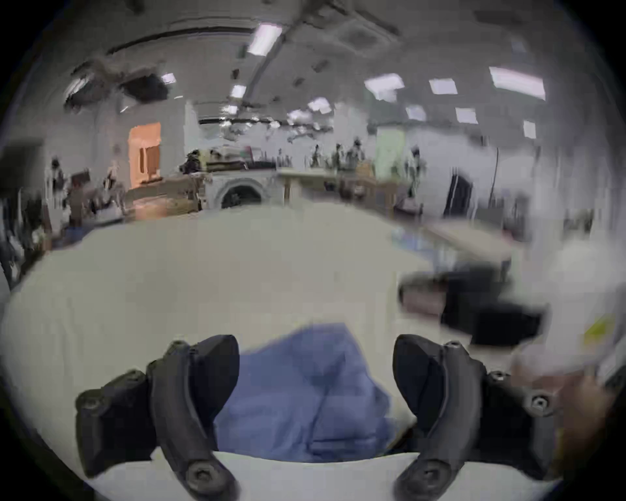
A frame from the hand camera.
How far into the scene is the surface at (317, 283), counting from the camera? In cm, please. 45.3 centimeters
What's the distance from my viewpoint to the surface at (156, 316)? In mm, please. 261 millimeters
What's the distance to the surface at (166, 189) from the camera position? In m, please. 1.116 meters
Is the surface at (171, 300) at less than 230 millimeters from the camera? no
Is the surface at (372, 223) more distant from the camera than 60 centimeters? yes
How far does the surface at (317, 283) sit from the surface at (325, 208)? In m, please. 0.798 meters
